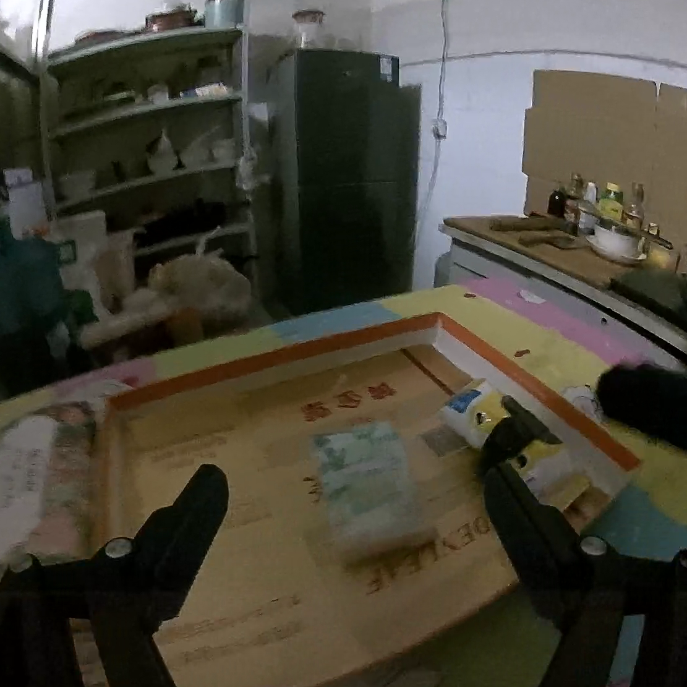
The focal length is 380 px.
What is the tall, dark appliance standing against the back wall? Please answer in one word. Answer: Refrigerator
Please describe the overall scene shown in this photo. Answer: The photo shows a dim, kitchen-like room in which a shallow cardboard tray with orange edges rests on a table with a colourful covering. Inside the tray are a pale-green pack and a yellow, white and blue packet, with black gripper fingers visible in the foreground. Behind the table are shelves holding various items, a tall dark appliance, and a counter with bottles and dishes.
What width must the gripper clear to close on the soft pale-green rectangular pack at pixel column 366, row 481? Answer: From the image, the width of the soft pale-green rectangular pack at pixel column 366, row 481 is estimated at 49 mm.
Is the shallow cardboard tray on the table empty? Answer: No, the tray is not empty.
